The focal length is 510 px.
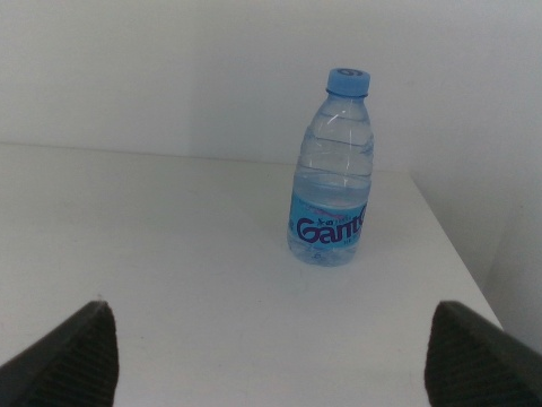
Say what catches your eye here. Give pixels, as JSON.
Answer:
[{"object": "water bottle", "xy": [332, 170]}]

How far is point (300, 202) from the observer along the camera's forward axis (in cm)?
42.9

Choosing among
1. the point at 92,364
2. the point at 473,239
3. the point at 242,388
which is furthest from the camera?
the point at 473,239

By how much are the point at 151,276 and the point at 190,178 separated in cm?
19.7

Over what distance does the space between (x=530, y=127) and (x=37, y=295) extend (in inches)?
22.18

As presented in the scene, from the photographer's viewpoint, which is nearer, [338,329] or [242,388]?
[242,388]

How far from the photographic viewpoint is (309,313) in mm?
389

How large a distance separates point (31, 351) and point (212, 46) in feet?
1.69

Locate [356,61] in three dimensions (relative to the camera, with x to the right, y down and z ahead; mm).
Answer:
(95, -158, 580)

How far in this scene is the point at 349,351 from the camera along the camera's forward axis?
0.36m

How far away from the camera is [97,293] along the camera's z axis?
38.0 centimetres

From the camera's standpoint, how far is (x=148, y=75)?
1.891ft

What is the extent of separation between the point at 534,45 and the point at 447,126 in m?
0.12

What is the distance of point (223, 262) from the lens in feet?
1.43

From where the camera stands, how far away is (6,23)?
0.54 m

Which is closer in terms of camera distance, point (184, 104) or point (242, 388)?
point (242, 388)

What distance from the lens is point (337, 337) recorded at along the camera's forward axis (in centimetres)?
36.9

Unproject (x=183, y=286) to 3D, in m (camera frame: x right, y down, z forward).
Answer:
(-0.069, 0.066, 0.400)
